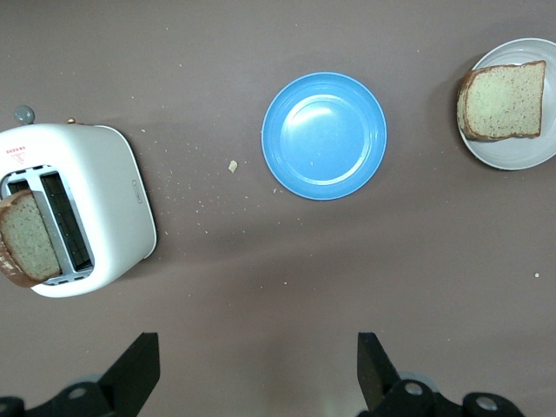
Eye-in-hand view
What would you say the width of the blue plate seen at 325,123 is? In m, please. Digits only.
0.199

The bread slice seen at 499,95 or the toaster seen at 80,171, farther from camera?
bread slice

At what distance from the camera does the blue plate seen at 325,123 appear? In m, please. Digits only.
0.544

